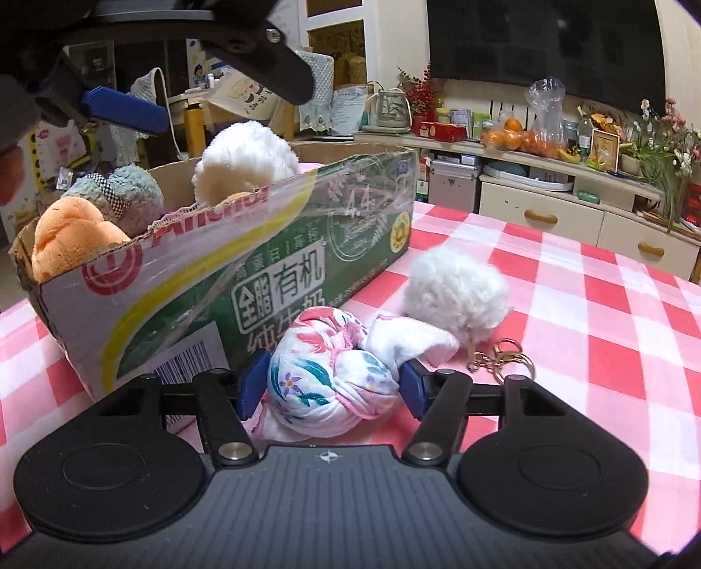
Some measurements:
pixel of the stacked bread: Not in this picture
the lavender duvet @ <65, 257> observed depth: Lavender duvet not visible
